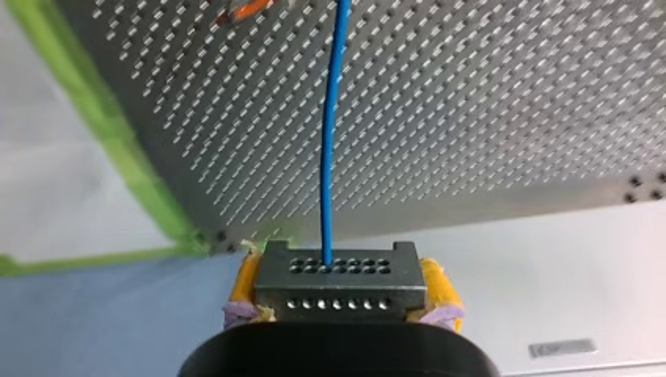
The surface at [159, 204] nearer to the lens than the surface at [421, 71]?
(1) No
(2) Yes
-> (1)
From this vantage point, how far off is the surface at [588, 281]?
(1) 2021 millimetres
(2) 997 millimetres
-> (2)
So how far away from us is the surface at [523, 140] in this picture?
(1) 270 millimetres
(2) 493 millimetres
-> (2)
